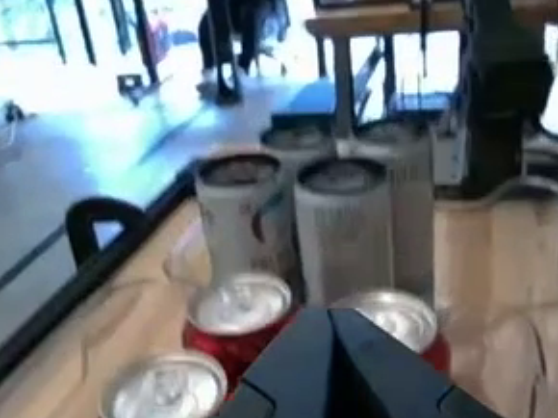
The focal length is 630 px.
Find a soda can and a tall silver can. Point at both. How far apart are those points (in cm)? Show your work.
Soda can: at (339, 183), depth ≈ 37.7 cm
Tall silver can: at (395, 137), depth ≈ 43.0 cm
Gap in the image plane ≈ 5.7 cm
Depth gap = 43.0 - 37.7 = 5.3 cm
Straight-line distance = √(gap in the image plane² + depth gap²) = √(5.7² + 5.3²) = 7.8 cm
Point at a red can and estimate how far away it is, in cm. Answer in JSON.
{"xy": [241, 309], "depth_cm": 31.7}
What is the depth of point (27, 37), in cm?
445.6
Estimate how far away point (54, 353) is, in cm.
51.8
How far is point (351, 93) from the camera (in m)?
2.070
